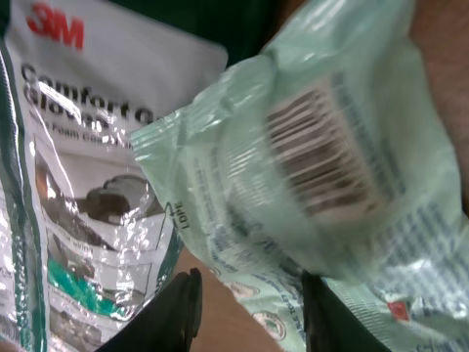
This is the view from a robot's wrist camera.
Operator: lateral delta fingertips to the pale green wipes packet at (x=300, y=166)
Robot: right: 1.3 cm
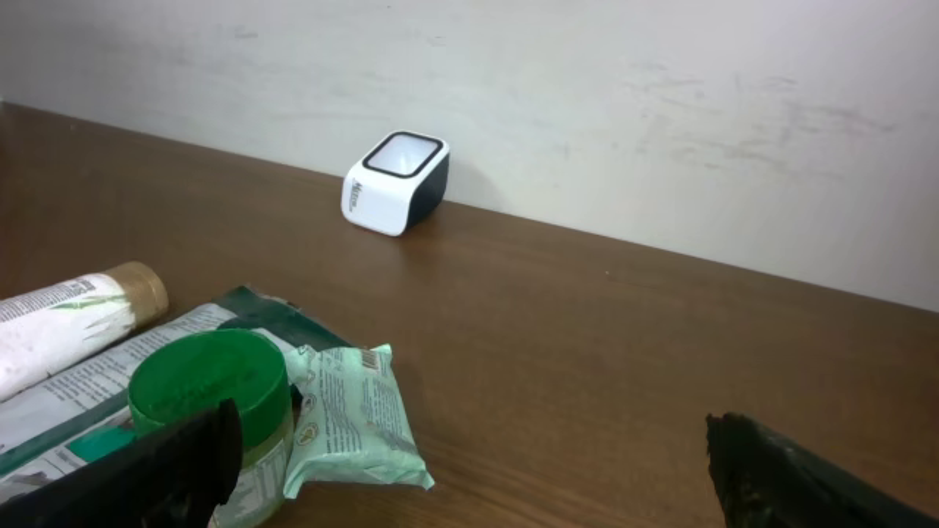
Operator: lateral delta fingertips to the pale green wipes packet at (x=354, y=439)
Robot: left: 5.9 cm
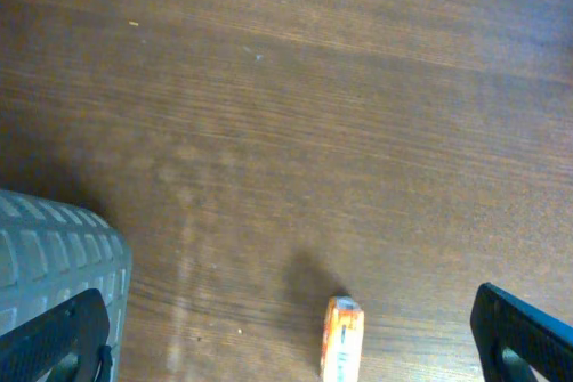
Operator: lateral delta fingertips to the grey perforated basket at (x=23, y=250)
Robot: left: 12.1 cm
